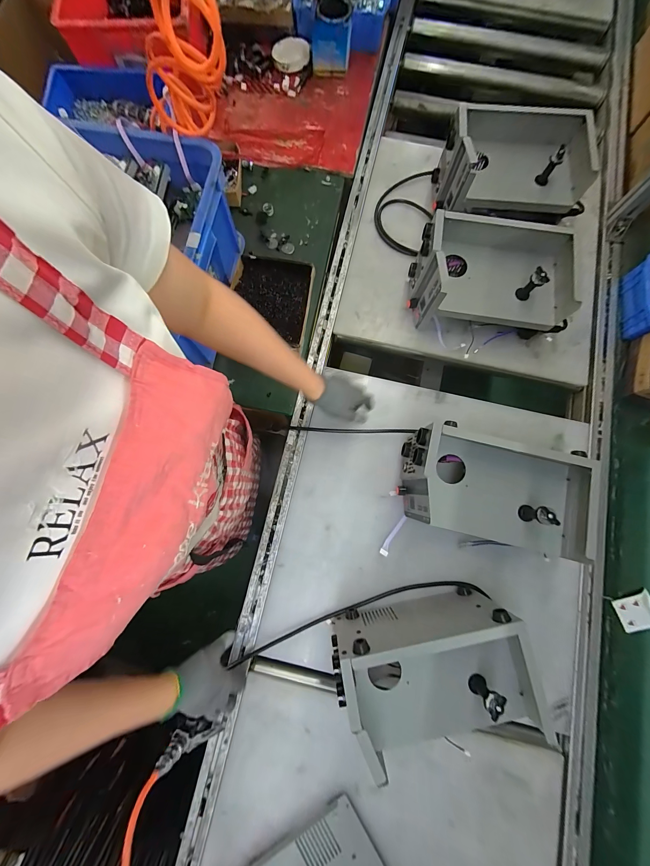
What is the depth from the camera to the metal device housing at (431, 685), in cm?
49.5
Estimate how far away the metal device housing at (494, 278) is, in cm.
62.9
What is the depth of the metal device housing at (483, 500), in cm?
55.1
